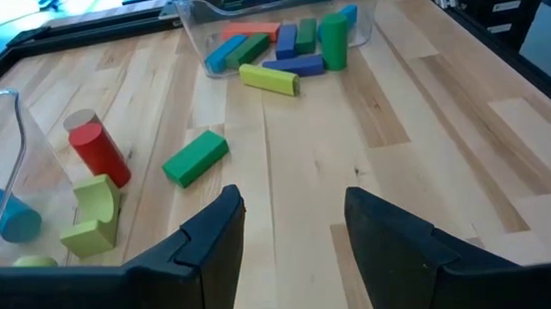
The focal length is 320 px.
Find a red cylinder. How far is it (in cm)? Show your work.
Pixel: (89, 139)
Edges: (80, 127), (122, 185)
Apparent span = √((122 − 80)² + (185 − 127)²) = 72 px
True span ≈ 6.6 cm
Depth = focal length × true span ÷ apparent span = 320 × 6.6 ÷ 72 = 29.3 cm
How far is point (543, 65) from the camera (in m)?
1.520
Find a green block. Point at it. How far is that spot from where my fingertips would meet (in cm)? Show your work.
Where the fingertips would meet: pixel (294, 204), depth ≈ 11.0 cm
Green block: pixel (203, 153), depth ≈ 30.7 cm
Forward = object depth − fingertip depth = 30.7 − 11.0 = 19.7 cm
Right of the fingertips ≈ -6.8 cm
Down from the fingertips ≈ -1.4 cm
Total distance = √(forward² + right² + down²) = √(19.7² + (-6.8)² + (-1.4)²) = 20.9 cm
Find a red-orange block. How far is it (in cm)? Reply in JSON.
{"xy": [247, 29], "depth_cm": 42.6}
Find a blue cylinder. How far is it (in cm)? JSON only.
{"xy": [20, 223], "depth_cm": 26.9}
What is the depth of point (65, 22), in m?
0.659
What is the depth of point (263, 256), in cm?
23.7
